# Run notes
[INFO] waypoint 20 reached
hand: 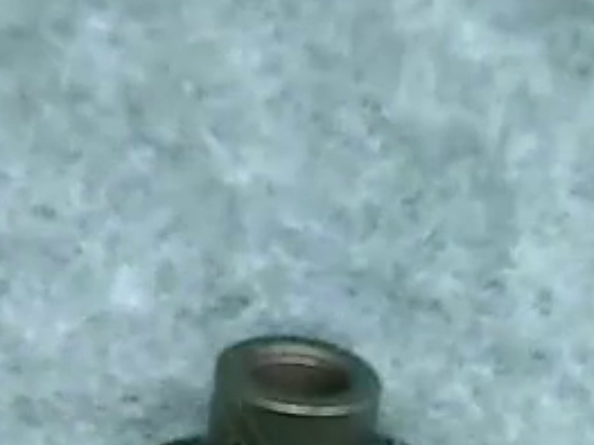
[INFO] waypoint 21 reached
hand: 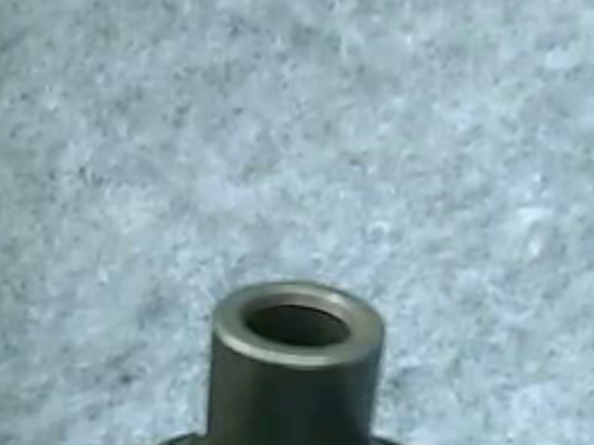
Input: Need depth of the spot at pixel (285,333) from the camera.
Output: 10.9 cm.
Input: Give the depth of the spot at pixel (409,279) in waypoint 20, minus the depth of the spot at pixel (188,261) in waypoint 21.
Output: -9.3 cm.
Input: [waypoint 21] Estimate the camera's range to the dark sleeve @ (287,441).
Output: 9.9 cm.
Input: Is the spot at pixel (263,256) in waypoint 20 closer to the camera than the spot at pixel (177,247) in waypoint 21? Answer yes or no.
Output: Yes.
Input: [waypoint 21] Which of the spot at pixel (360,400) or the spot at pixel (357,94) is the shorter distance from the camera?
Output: The spot at pixel (360,400).
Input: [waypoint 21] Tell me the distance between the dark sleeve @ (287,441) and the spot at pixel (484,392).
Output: 8.0 cm.
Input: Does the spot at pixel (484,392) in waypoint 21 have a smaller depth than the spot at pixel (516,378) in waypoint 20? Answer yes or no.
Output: No.
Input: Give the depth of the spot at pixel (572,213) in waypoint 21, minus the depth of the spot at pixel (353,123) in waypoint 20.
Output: 7.2 cm.
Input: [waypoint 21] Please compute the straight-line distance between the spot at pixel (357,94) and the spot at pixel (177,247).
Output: 4.7 cm.
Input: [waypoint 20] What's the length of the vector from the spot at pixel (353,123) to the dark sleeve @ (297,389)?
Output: 2.8 cm.
